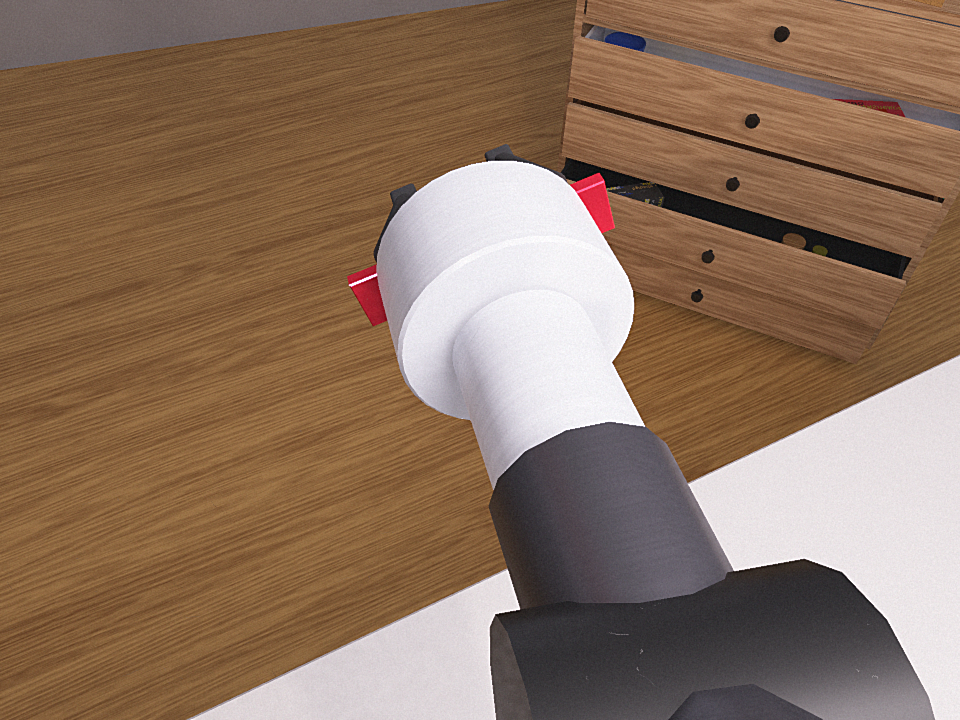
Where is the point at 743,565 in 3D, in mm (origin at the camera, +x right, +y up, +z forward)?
(180, -140, 563)

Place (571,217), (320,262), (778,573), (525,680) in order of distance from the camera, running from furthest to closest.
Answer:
(320,262) → (571,217) → (778,573) → (525,680)

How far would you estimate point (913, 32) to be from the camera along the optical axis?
55.55 inches

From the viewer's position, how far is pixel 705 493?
601mm

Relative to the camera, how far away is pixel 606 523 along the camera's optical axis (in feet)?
0.605

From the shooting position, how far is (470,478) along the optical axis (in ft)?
5.388

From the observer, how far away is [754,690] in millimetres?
148

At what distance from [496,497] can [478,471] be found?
4.770 ft

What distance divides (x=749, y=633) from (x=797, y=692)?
0.013 m

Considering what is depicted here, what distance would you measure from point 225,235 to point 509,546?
204.9 cm

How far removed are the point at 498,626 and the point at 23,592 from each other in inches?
61.38

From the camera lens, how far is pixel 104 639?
1407mm

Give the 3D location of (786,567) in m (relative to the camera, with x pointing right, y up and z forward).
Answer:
(0.068, -0.046, 0.182)

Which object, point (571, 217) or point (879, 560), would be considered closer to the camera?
point (571, 217)

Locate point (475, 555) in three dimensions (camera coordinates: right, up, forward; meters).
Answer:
(-0.008, -0.362, 1.531)

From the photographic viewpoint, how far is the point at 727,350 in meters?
1.892

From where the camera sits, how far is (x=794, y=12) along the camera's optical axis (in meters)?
1.472

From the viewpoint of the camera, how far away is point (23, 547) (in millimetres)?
1516

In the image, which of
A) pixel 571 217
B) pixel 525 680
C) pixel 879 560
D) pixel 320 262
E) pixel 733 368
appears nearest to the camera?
pixel 525 680

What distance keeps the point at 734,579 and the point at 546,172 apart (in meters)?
0.148

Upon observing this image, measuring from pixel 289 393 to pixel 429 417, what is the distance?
0.308 m

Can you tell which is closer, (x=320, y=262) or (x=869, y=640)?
(x=869, y=640)

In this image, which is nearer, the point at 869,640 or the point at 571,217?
the point at 869,640
